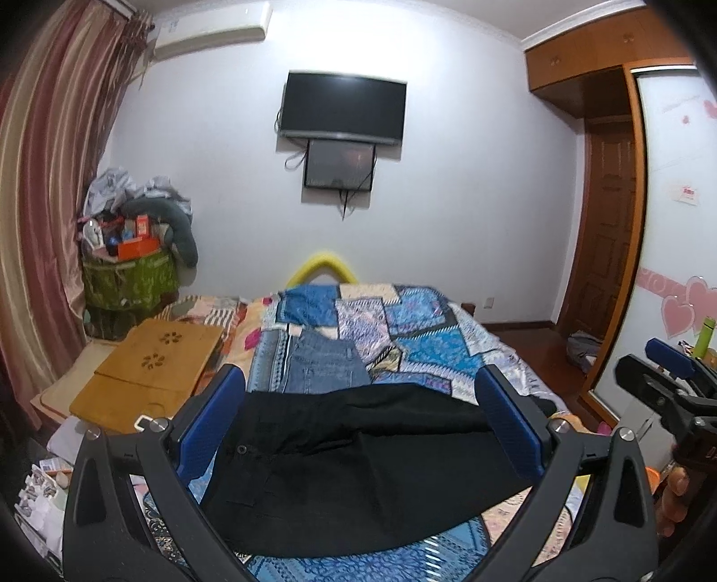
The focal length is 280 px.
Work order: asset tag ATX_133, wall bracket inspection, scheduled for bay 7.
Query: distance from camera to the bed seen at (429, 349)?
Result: 69 centimeters, roughly.
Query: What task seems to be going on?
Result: Clothes laid out on a bed seem to be getting handled or folded.
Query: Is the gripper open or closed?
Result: The gripper is open.
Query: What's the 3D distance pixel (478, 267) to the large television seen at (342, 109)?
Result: I'd say 143 centimeters.
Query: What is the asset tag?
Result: ATX_133
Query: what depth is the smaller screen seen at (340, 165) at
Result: It's roughly 148 centimeters from the lens.
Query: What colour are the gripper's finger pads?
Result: Dark blue.
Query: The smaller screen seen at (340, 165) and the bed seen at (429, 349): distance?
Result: It's about 122 centimeters.
